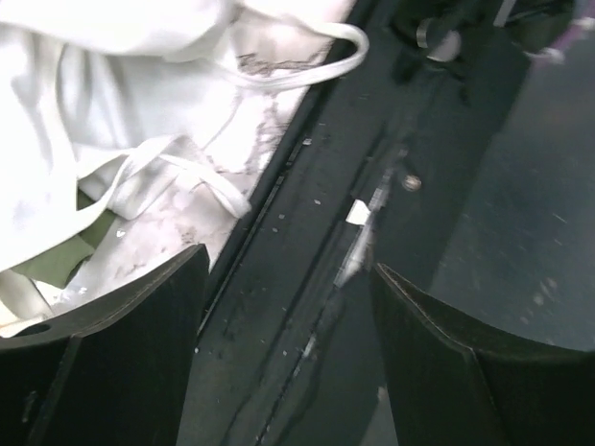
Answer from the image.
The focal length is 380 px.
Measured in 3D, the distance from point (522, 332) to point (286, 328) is 18.4 cm.
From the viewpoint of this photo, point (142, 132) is 19.3 cm away.
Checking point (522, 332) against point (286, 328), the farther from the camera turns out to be point (522, 332).
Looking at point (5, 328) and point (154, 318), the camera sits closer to point (154, 318).
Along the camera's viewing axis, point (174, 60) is 17.4 cm out.
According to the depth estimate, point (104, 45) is 15.1 cm from the camera.
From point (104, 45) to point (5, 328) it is 13.3 cm.
